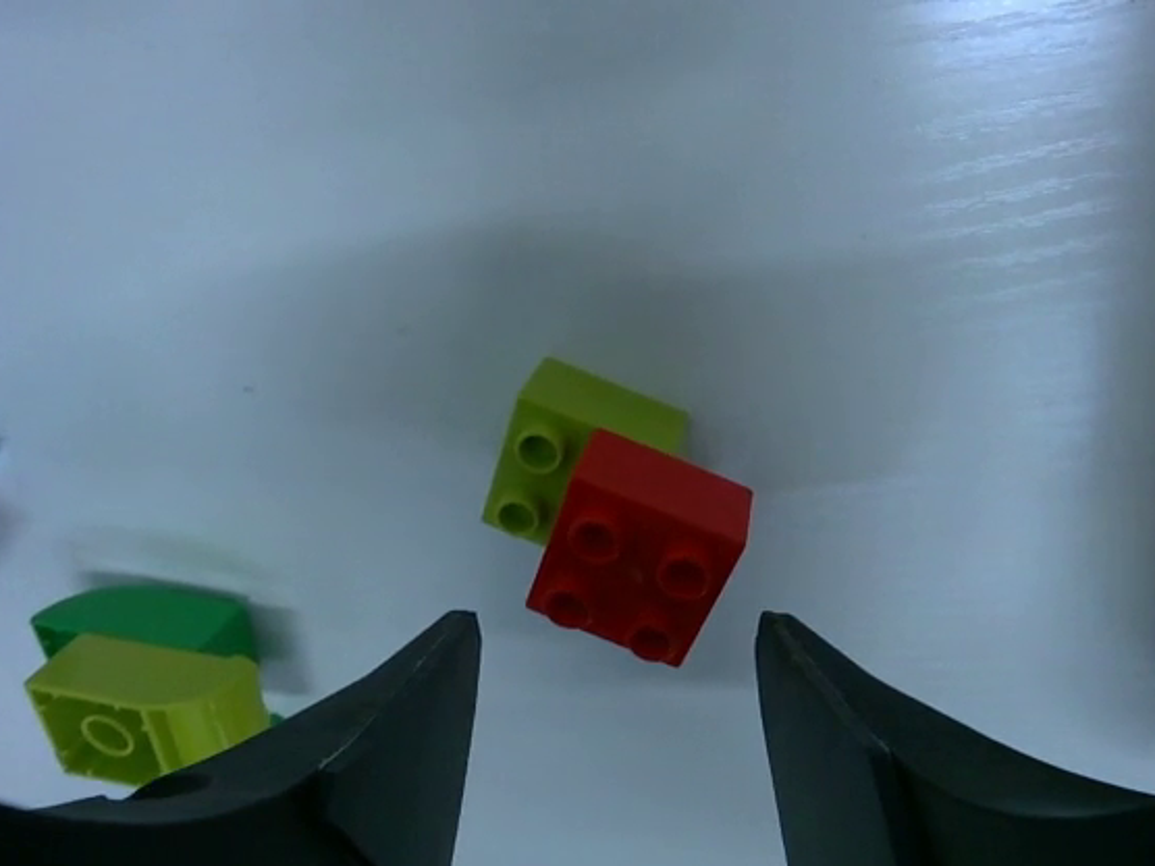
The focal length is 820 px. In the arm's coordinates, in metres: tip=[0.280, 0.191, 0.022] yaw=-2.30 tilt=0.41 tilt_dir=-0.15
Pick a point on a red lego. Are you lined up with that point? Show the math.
Red lego: at (647, 540)
Spot straight below the gripper: (616, 627)
Offset right in the image ~ 0.006 m
Offset up in the image ~ 0.019 m
Image right, in the arm's axes = (cos(yaw), sin(yaw)) = (cos(-2.30), sin(-2.30)) = (-0.666, -0.746)
Image up, in the arm's axes = (-sin(yaw), cos(yaw)) = (0.746, -0.666)
Move = offset right * image right + offset up * image up = 0.006 * (-0.666, -0.746) + 0.019 * (0.746, -0.666) = (0.010, -0.017) m
Target = tip + move = (0.280, 0.191) + (0.010, -0.017) = (0.290, 0.174) m
Distance to move = sqrt(0.010**2 + (-0.017)**2) = 0.01972 m
Lined up (within 0.02 m)? 0.01972 < 0.02, so yes
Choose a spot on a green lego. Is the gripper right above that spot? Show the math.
Green lego: at (563, 403)
Spot straight below the gripper: (616, 627)
Offset right in the image ~ -0.014 m
Offset up in the image ~ 0.034 m
Image right, in the arm's axes = (cos(yaw), sin(yaw)) = (cos(-2.30), sin(-2.30)) = (-0.666, -0.746)
Image up, in the arm's axes = (-sin(yaw), cos(yaw)) = (0.746, -0.666)
Move = offset right * image right + offset up * image up = -0.014 * (-0.666, -0.746) + 0.034 * (0.746, -0.666) = (0.035, -0.012) m
Target = tip + move = (0.280, 0.191) + (0.035, -0.012) = (0.315, 0.179) m
Distance to move = sqrt(0.035**2 + (-0.012)**2) = 0.037 m
Lined up (within 0.02 m)? 0.037 >= 0.02, so no
